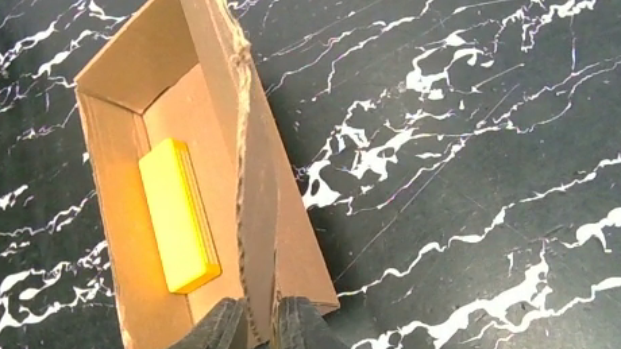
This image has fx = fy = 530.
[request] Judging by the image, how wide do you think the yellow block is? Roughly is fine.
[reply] 30 millimeters.
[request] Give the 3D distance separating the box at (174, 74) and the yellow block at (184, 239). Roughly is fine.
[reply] 107 millimeters.
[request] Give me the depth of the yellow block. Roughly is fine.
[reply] 295 millimeters.
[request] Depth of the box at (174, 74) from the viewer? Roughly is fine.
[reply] 326 millimeters.
